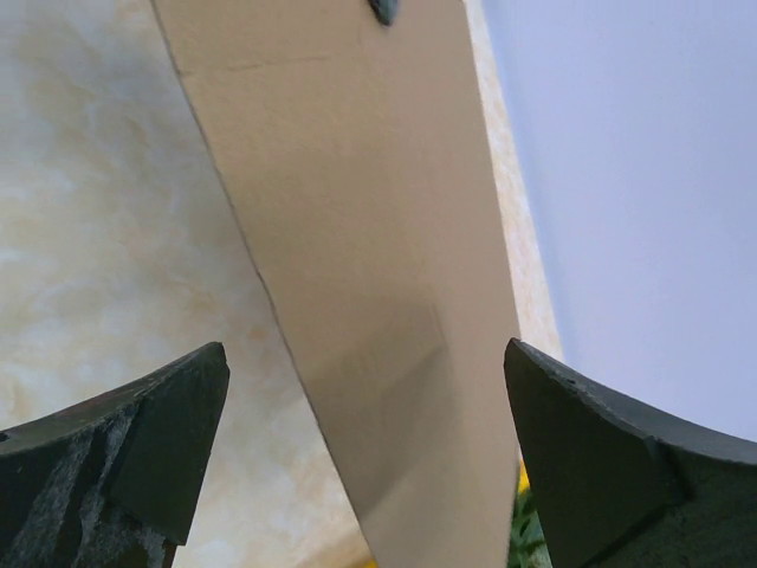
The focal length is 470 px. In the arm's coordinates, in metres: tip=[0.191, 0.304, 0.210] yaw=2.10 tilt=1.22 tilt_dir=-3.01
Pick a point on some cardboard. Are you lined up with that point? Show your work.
Cardboard: at (340, 121)
Spot straight below the gripper: (366, 350)
Offset right in the image: about -0.026 m
Offset up in the image: about 0.064 m
Image right, in the arm's axes = (cos(yaw), sin(yaw)) = (cos(2.10), sin(2.10)) = (-0.505, 0.863)
Image up, in the arm's axes = (-sin(yaw), cos(yaw)) = (-0.863, -0.505)
Move = offset right * image right + offset up * image up = -0.026 * (-0.505, 0.863) + 0.064 * (-0.863, -0.505) = (-0.042, -0.055) m
New position = tip + move = (0.191, 0.304) + (-0.042, -0.055) = (0.149, 0.249) m
Length of the move = sqrt((-0.042)^2 + (-0.055)^2) = 0.069 m
Lined up (within 0.02 m)? 0.069 >= 0.02, so no
